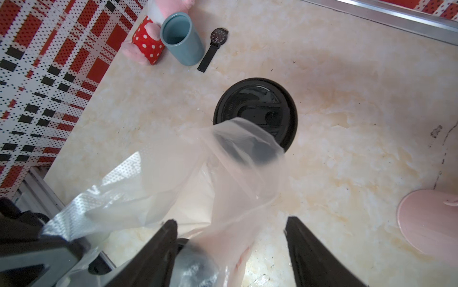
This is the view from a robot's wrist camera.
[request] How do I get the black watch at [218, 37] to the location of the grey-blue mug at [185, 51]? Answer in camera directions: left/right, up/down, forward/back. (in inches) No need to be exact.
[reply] 3 to the left; 2 down; 1 back
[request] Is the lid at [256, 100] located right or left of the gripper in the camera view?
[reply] right
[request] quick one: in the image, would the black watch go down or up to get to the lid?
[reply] down
